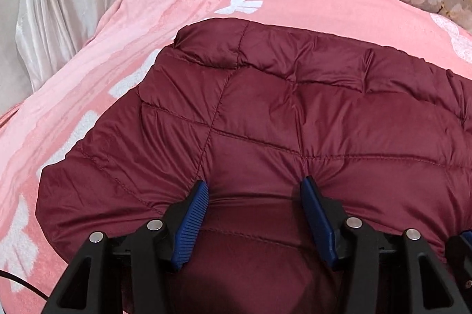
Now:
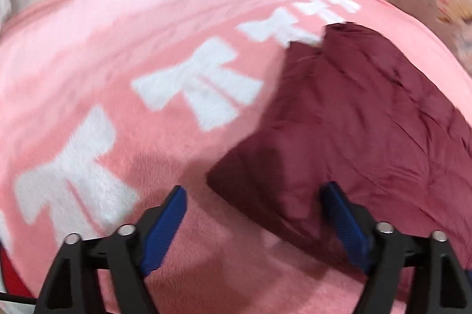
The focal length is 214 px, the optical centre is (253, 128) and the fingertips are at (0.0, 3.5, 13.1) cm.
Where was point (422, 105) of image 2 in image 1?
[301, 74]
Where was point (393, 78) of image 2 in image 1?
[235, 62]
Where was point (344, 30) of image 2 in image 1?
[178, 43]
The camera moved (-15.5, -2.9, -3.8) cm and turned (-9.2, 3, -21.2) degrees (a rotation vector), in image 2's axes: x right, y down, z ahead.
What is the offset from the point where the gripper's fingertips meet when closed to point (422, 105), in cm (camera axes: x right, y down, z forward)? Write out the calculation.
Match in image 1: (301, 74)
Lens distortion: too large to triangulate
Depth ≈ 19.4 cm
Right of the camera ≈ 20.0 cm
Down from the camera ≈ -2.7 cm
From the fingertips = (right, down, depth) - fingertips = (20.0, -2.7, 19.4) - (0.0, 3.5, 13.1) = (20.0, -6.2, 6.3) cm
If I closed now, would that point be between the fingertips? no
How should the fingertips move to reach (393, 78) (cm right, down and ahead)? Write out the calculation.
Match in image 1: (235, 62)
Lens distortion: too large to triangulate
Depth ≈ 19.9 cm
Right of the camera ≈ 15.7 cm
Down from the camera ≈ -5.7 cm
From the fingertips = (right, down, depth) - fingertips = (15.7, -5.7, 19.9) - (0.0, 3.5, 13.1) = (15.7, -9.2, 6.8) cm
If I closed now, would that point be between the fingertips? no
